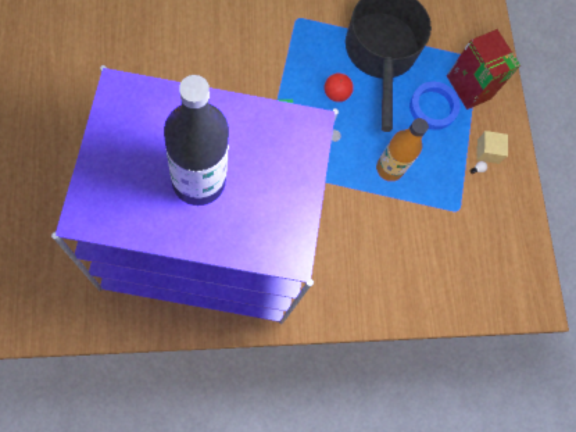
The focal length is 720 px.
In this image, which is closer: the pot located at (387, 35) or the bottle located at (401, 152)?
The closer one is the bottle.
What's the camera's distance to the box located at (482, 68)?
1.43 m.
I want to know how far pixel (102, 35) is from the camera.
Approximately 1.52 m.
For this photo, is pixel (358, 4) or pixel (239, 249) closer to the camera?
Pixel (239, 249) is in front.
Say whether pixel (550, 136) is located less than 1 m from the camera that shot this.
No.
